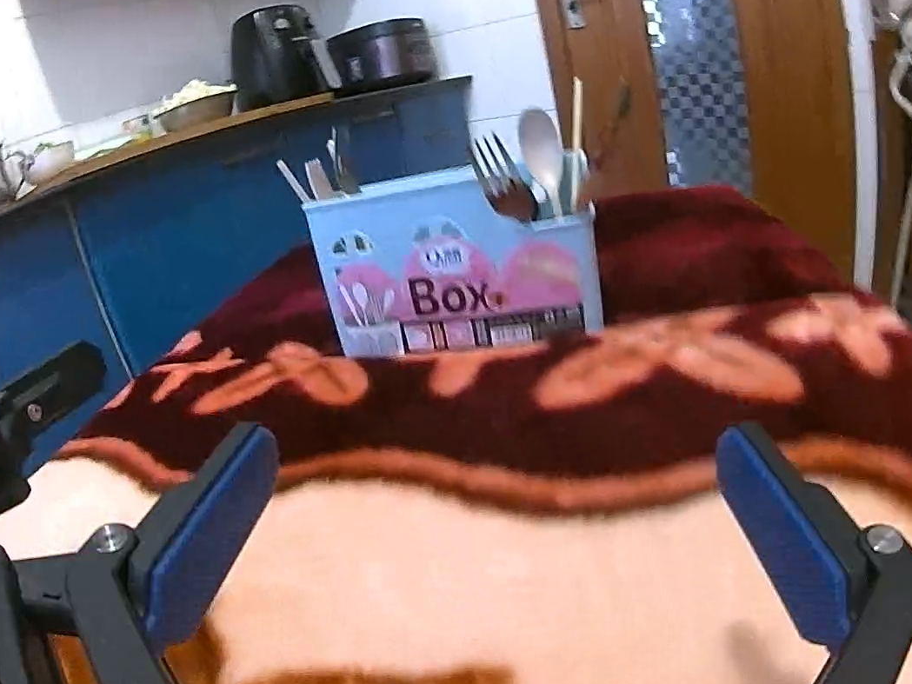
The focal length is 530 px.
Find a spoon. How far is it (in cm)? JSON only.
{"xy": [538, 135], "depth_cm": 35.7}
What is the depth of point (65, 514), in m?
0.218
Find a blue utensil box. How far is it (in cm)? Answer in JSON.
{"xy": [422, 268], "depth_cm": 33.5}
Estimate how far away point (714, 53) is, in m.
1.290
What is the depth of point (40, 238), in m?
0.521
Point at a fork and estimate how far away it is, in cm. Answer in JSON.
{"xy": [500, 178], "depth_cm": 29.7}
